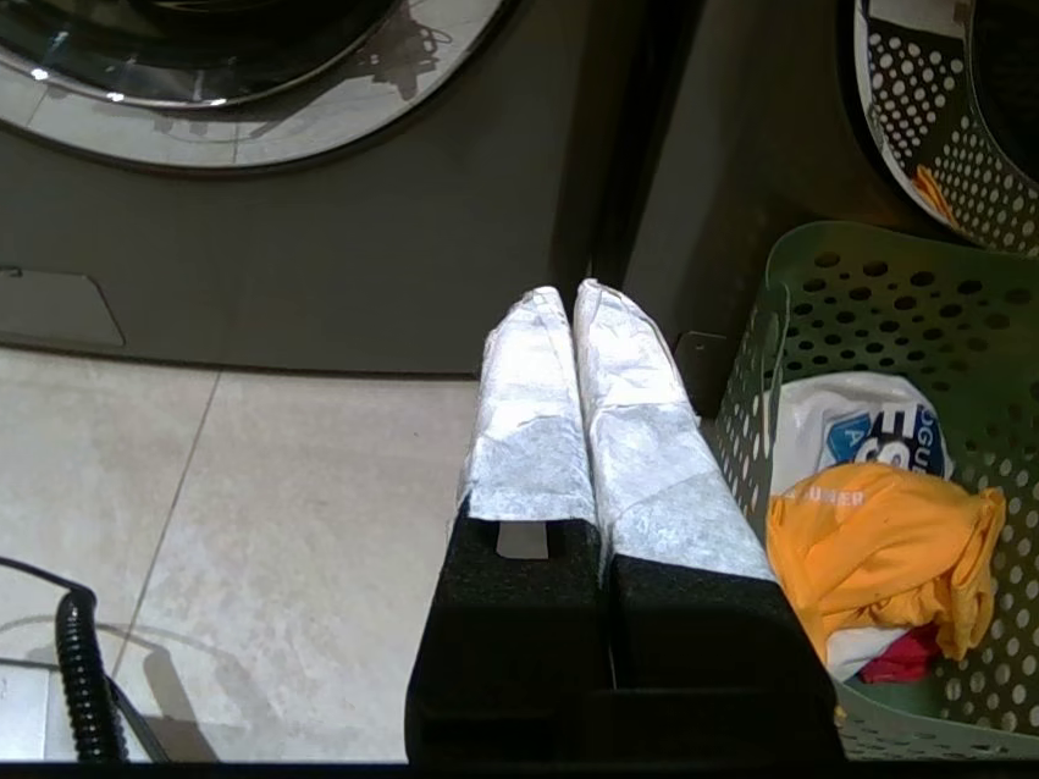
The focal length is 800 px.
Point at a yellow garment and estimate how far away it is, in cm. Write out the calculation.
Location: (884, 532)
Endpoints: (885, 465), (885, 626)
Apparent span = 626 − 465 = 161 px
True span ≈ 13.0 cm
Distance from the camera = focal length × true span / apparent span = 800 × 13.0 / 161 = 64.6 cm
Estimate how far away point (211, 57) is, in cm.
57.8
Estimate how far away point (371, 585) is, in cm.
73.4
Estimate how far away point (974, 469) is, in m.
0.726
